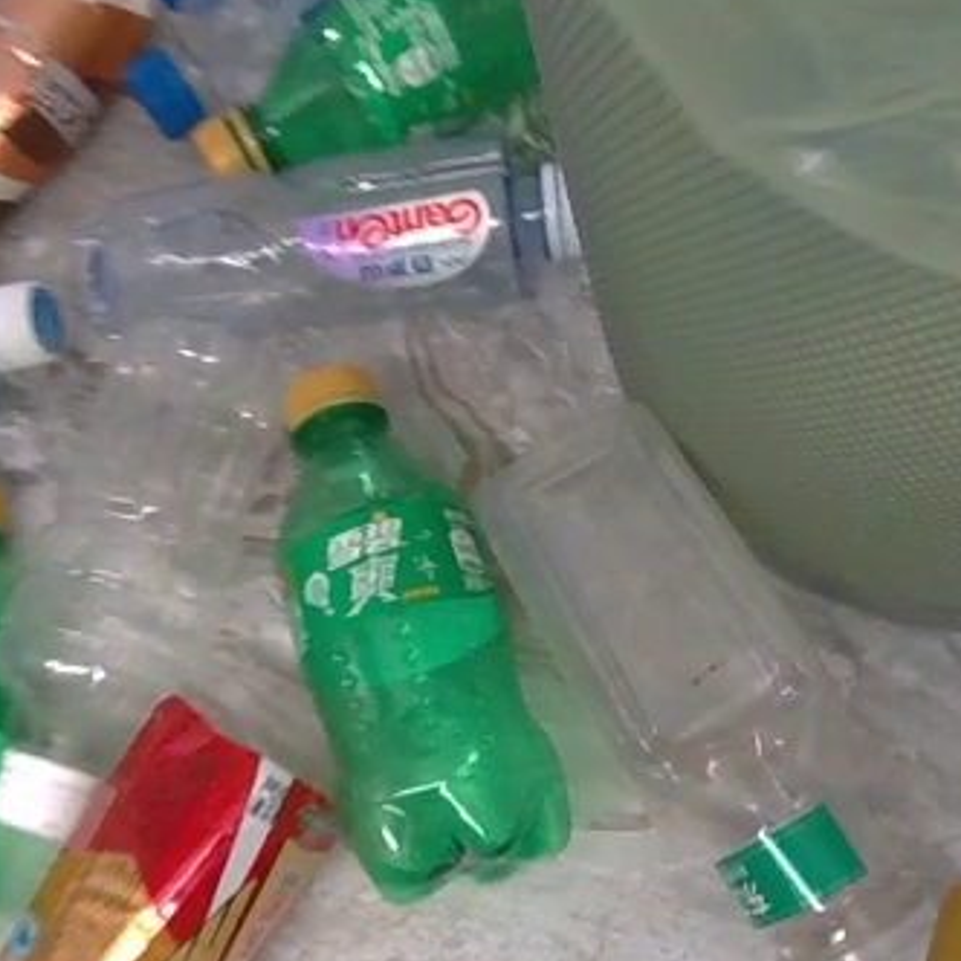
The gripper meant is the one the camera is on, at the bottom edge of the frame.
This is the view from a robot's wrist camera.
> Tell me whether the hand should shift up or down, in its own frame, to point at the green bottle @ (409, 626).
Down
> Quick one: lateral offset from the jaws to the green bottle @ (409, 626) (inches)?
0.5 in to the right
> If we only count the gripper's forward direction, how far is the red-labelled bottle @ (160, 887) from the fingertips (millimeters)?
155 mm
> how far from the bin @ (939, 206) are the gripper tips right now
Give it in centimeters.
10.9 cm
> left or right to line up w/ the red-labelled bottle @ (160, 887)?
Left
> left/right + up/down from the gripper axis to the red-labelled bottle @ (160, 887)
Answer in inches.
2.1 in to the left; 5.4 in down
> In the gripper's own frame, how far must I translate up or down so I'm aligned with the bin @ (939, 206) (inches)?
1.9 in up
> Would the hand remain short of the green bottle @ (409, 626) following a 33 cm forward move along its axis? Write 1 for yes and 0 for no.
0
